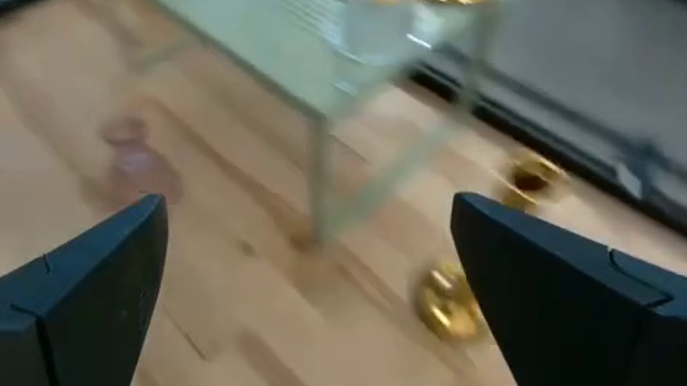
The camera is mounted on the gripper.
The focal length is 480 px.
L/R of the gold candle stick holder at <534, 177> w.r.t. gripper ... Right
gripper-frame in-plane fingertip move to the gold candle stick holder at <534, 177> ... Right: 0.131m, down: 0.056m
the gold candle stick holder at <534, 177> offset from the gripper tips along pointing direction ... 0.141m
